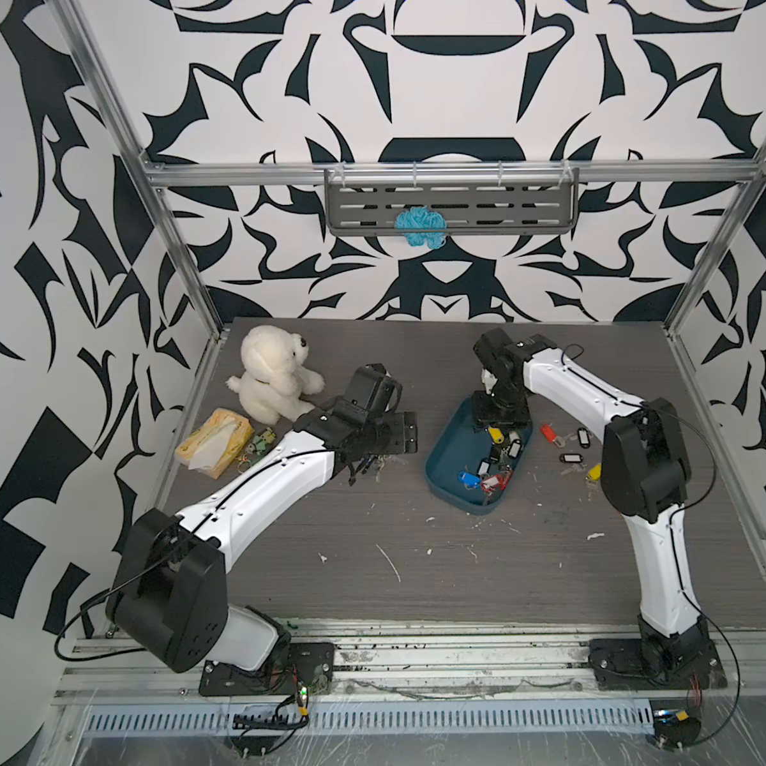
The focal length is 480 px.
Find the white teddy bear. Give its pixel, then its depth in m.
(274, 383), 0.923 m
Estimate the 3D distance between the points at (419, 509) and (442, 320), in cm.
50.6
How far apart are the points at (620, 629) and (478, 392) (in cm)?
46.1
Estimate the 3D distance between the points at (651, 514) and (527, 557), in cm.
33.0
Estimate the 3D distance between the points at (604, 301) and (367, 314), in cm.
60.2
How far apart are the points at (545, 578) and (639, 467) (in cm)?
37.4
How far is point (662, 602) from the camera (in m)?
0.632
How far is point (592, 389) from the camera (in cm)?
63.6
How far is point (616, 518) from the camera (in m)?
0.924
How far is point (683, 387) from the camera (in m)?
1.131
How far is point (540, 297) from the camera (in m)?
1.212
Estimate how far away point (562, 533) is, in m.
0.896
